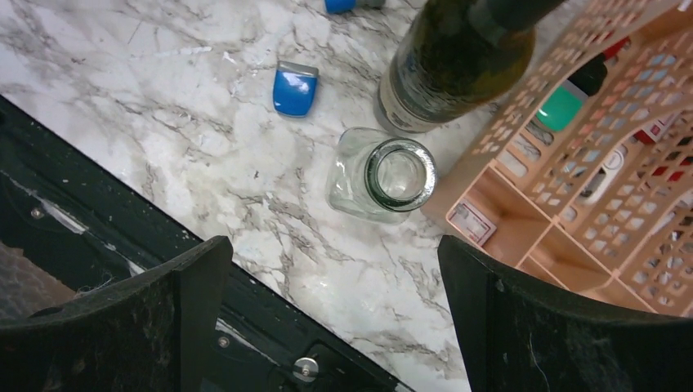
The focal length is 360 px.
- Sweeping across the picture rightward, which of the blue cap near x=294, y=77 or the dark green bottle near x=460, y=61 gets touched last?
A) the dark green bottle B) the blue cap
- A)
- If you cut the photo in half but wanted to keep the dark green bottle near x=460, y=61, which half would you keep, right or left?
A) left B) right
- B)
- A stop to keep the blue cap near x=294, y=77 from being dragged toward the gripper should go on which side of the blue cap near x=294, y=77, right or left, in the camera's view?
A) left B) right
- B)
